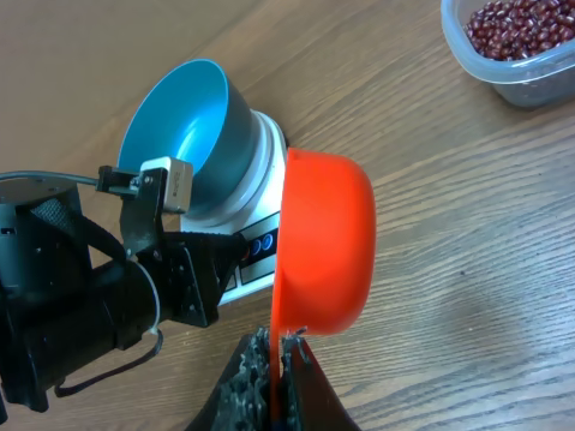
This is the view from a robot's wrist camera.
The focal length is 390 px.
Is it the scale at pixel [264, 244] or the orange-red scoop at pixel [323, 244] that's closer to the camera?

the orange-red scoop

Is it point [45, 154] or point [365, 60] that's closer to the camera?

point [365, 60]

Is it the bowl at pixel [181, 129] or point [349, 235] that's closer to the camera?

point [349, 235]

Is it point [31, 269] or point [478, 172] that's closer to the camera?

point [31, 269]

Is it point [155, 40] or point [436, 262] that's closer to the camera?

point [436, 262]

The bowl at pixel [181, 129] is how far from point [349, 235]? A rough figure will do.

41 centimeters

